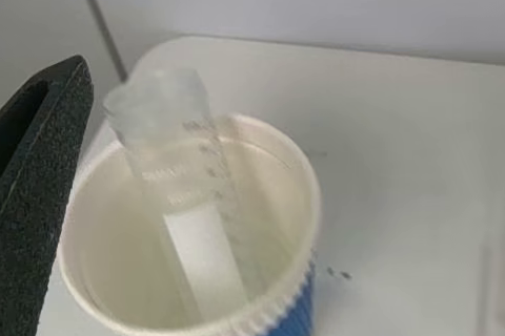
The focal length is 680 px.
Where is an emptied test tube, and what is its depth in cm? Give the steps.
Location: (200, 179)
Edge pixels: (151, 207), (230, 173)
Apparent span = √((230 - 151)² + (207 - 173)²) = 86 px
Physical span ≈ 3.1 cm
Distance from the camera = focal length × physical span / apparent span = 680 × 3.1 / 86 = 24.5 cm
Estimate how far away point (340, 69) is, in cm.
38.3
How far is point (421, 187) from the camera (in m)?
0.33
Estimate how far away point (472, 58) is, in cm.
37.1
